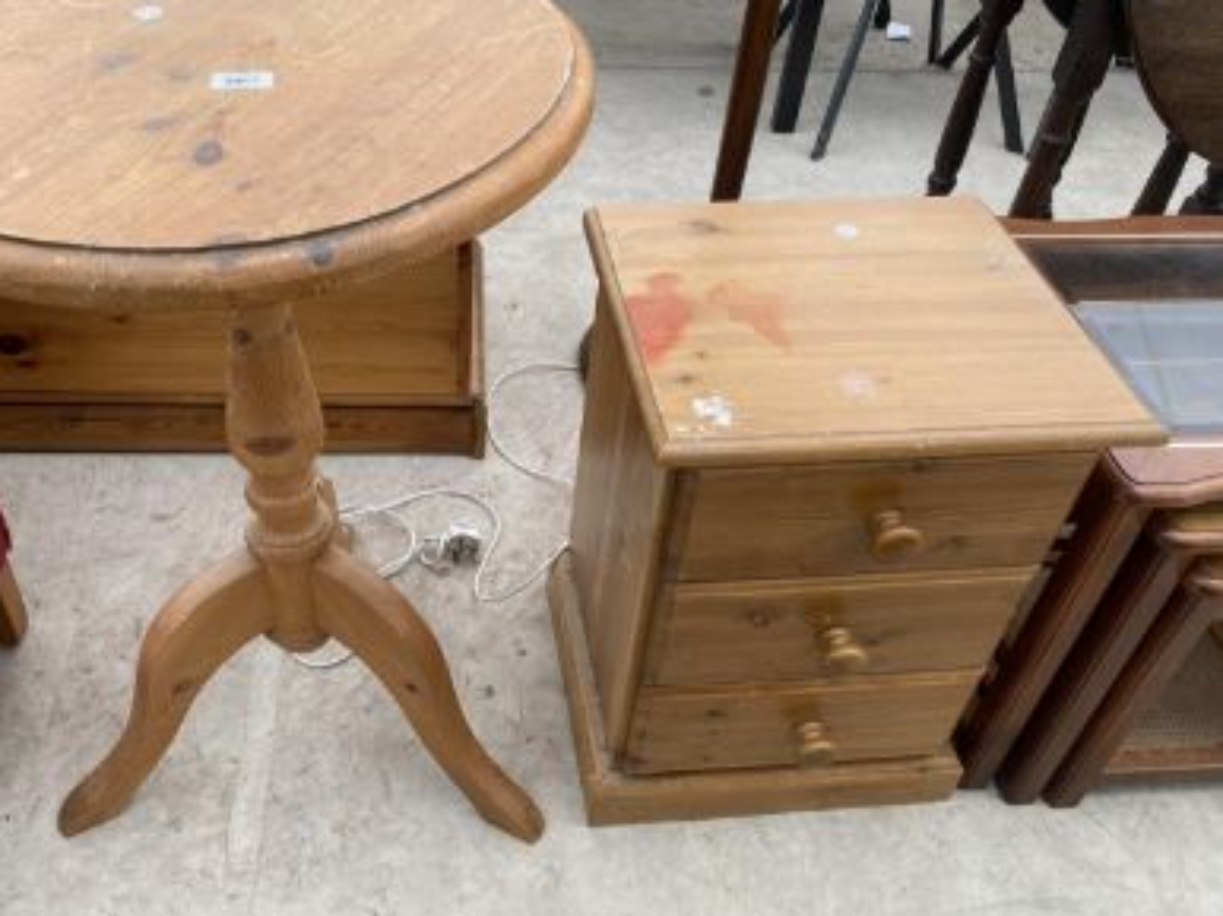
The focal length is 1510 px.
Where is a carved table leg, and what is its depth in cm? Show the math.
Pixel: (289, 597)
Endpoints: (239, 312), (499, 825)
Apparent span = √((499 - 239)² + (825 - 312)²) = 575 px
Physical span ≈ 51.6 cm
Depth = focal length × physical span / apparent span = 1510 × 51.6 / 575 = 135.5 cm
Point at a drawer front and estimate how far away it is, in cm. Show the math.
Pixel: (876, 518)
Endpoints: (682, 534), (1072, 502)
Apparent span = √((1072 - 682)² + (534 - 502)²) = 391 px
Physical span ≈ 31.5 cm
Depth = focal length × physical span / apparent span = 1510 × 31.5 / 391 = 121.6 cm
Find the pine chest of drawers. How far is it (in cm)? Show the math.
Pixel: (812, 496)
Endpoints: (679, 812), (933, 204)
Apparent span = √((933 - 679)² + (812 - 204)²) = 659 px
Physical span ≈ 55.5 cm
Depth = focal length × physical span / apparent span = 1510 × 55.5 / 659 = 127.2 cm
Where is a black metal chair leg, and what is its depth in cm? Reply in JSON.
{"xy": [860, 36], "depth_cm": 262.6}
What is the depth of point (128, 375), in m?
1.80
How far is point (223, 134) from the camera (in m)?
1.02
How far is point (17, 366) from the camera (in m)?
1.79
